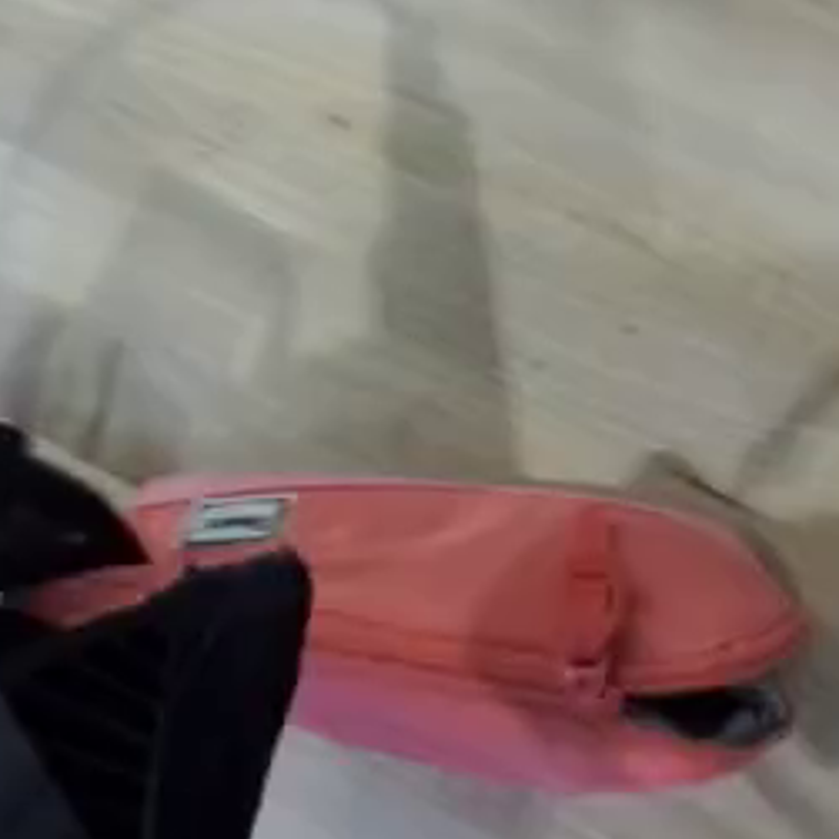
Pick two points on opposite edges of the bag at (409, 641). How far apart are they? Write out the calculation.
Physical size ≈ 7.9 cm
Edges: (389, 753), (438, 484)
Size in pixels = √((438 - 389)² + (753 - 484)²) = 273 px
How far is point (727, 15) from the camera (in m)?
0.37
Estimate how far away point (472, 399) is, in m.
0.40
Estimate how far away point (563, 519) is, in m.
0.34
